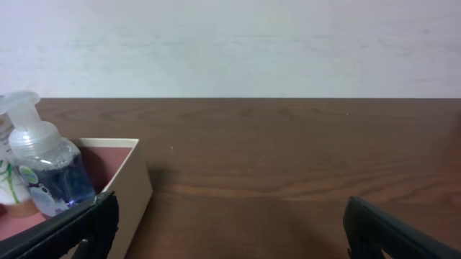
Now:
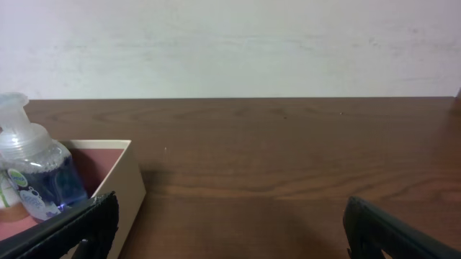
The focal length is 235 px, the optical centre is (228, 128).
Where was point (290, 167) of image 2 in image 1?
[297, 168]
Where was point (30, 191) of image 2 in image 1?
[40, 188]
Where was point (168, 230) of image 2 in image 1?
[174, 229]
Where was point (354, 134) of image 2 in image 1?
[361, 136]
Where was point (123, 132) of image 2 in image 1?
[130, 130]
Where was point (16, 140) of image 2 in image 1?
[27, 138]
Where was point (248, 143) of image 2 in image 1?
[254, 143]
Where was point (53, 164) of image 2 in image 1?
[63, 162]
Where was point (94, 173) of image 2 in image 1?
[102, 171]
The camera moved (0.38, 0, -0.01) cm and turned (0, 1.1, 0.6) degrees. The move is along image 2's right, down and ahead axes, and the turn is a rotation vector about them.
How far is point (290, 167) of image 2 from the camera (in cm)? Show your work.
Match in image 1: (297, 168)
Lens distortion: small
Corrected for the turn = (297, 168) rotated by (0, -1.1, -0.6) degrees = (293, 167)
Parallax in x = 293 - 290 = 3 px, too small to triangulate
Depth ≈ 37.7 cm
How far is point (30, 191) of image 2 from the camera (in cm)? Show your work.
Match in image 1: (40, 188)
Lens distortion: small
Corrected for the turn = (40, 188) rotated by (0, -1.1, -0.6) degrees = (33, 191)
Parallax in x = 33 - 30 = 3 px, too small to triangulate
Depth ≈ 24.3 cm
